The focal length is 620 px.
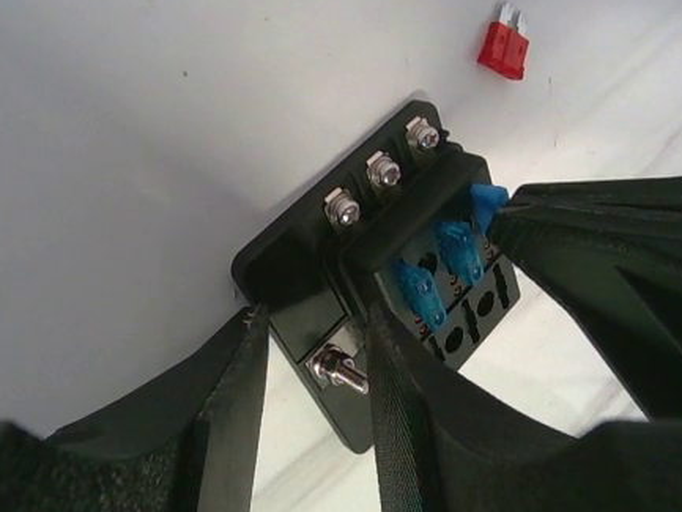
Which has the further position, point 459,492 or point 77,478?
point 459,492

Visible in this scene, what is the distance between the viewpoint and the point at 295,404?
174 mm

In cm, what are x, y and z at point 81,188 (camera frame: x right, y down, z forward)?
(-5.0, -1.3, 11.5)

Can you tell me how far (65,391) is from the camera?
0.13 metres

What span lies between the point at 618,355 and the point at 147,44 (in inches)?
4.83

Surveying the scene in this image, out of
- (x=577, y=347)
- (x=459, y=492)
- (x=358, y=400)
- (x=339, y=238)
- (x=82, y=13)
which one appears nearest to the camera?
(x=459, y=492)

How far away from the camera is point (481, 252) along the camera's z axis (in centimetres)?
17.3

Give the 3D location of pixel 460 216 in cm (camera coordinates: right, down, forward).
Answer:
(3.2, -1.1, 16.7)

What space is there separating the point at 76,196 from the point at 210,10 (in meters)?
0.04

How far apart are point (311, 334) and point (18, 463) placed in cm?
12.7

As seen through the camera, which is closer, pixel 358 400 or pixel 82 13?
pixel 82 13

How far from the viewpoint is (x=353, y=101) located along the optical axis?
0.15 metres

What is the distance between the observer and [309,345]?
0.537 feet

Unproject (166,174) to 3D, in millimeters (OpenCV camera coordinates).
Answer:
(-36, -17, 126)

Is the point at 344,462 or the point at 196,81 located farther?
the point at 344,462

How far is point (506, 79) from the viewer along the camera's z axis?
0.19 m

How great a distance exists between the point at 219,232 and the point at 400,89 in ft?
0.20

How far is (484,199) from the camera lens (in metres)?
0.16

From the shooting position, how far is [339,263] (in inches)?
6.15

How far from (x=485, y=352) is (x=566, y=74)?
0.10m

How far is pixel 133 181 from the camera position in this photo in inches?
4.79

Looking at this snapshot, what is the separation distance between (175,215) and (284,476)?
3.59 inches

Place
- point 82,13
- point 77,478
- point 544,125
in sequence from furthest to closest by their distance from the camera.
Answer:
point 544,125
point 82,13
point 77,478
